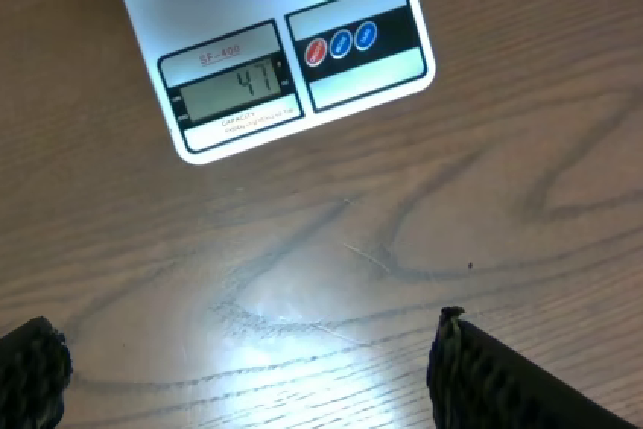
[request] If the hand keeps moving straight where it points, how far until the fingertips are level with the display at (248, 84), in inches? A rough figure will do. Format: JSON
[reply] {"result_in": 8}
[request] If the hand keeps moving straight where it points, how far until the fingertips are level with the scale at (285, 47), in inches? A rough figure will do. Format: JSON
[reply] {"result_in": 8}
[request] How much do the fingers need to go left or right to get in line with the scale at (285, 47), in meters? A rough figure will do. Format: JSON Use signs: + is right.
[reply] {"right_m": 0.02}
